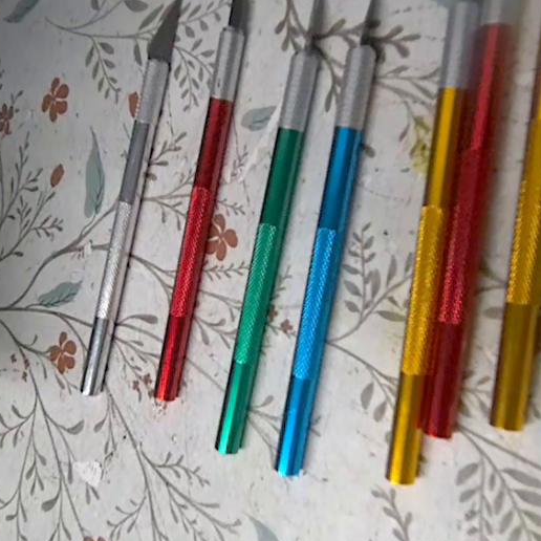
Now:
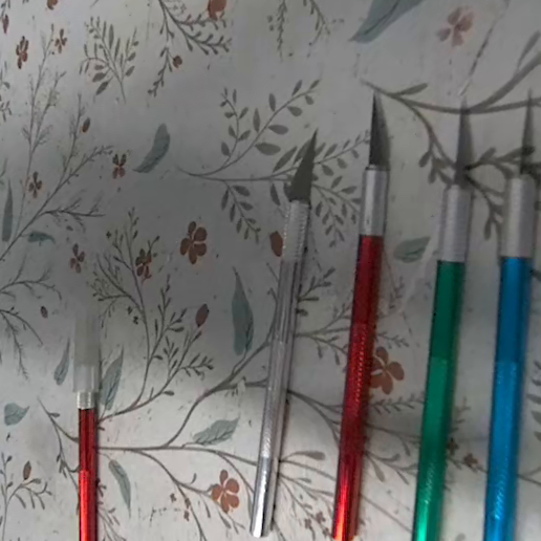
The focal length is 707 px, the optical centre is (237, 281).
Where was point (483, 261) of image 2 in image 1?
[321, 132]
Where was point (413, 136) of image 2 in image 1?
[273, 2]
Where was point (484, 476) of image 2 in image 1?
[295, 340]
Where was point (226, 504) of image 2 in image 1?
[63, 366]
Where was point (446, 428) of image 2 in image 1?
[268, 293]
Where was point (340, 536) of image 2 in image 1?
[162, 396]
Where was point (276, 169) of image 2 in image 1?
[141, 27]
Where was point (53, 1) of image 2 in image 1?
out of view
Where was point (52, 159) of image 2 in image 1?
out of view
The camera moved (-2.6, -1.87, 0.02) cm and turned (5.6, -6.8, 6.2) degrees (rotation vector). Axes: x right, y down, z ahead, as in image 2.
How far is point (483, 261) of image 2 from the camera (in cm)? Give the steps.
In image 1: (321, 132)
Lens distortion: small, but non-square pixels can throw off triangulation
Estimated depth ≈ 20.3 cm
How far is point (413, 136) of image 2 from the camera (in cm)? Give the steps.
In image 1: (273, 2)
Lens distortion: small, but non-square pixels can throw off triangulation
Estimated depth ≈ 22.2 cm
